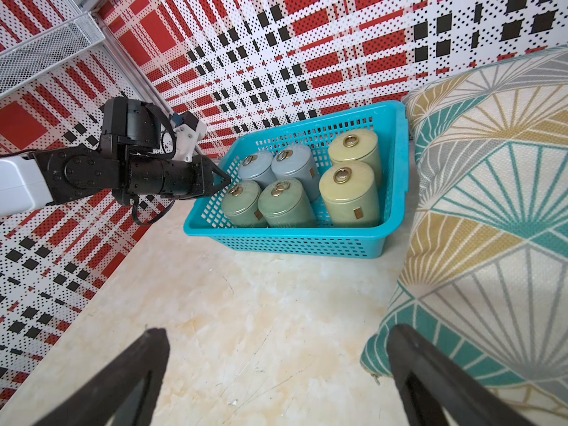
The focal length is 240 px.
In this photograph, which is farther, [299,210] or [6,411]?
[6,411]

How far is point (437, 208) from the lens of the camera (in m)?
0.24

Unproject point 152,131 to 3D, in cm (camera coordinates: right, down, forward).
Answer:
(-19.8, -11.4, 34.6)

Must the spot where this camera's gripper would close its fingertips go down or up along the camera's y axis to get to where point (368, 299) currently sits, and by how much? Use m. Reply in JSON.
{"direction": "down", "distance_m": 0.060}

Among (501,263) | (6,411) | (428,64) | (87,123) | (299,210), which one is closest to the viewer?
(501,263)

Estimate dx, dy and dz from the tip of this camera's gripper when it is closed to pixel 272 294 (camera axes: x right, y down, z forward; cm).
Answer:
(-1.6, 7.5, 30.0)

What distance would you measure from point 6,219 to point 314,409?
2.292 ft

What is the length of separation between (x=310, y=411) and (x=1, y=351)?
27.10 inches

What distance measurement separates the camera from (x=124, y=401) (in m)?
0.07

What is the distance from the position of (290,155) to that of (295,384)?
0.33 meters

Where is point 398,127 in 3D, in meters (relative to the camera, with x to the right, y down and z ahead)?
(0.168, -0.117, 0.359)

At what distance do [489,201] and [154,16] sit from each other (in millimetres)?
729

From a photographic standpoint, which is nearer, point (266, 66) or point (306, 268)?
point (306, 268)

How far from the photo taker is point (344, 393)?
277mm

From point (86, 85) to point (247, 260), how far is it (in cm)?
60.6

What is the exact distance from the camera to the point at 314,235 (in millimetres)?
313

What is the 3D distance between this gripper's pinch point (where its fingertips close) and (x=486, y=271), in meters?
0.17

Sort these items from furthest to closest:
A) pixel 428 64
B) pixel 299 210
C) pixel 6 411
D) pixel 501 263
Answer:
pixel 6 411, pixel 428 64, pixel 299 210, pixel 501 263

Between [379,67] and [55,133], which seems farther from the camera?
[55,133]

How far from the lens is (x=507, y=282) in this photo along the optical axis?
0.17 metres

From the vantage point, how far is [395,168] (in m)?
0.31

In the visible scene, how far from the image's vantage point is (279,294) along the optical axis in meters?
0.39

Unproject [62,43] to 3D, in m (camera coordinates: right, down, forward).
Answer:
(-0.526, -0.374, 0.536)

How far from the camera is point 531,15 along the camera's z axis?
0.34 metres

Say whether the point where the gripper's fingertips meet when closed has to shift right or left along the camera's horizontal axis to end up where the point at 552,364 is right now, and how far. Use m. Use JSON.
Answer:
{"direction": "right", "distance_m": 0.153}

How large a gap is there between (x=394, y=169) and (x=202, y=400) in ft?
1.29

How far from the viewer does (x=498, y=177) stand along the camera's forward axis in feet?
0.66
